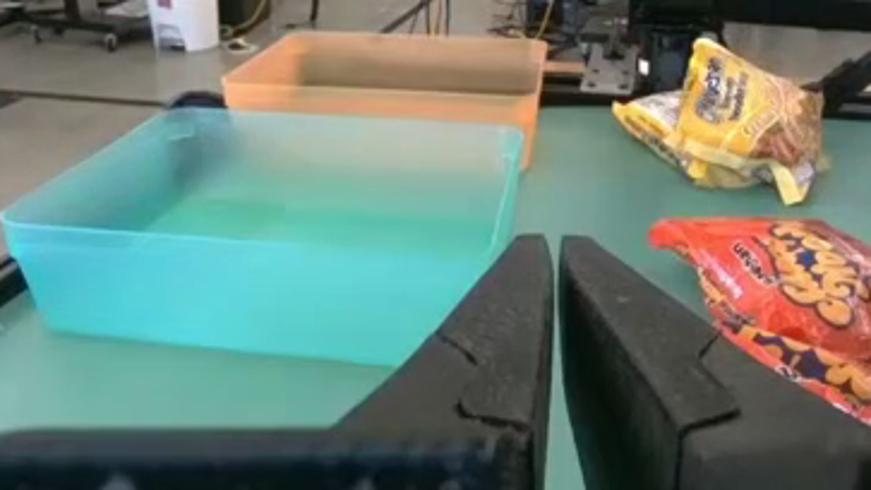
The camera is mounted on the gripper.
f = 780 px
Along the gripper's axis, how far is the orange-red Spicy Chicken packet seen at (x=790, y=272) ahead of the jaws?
Looks like 23.8 centimeters.
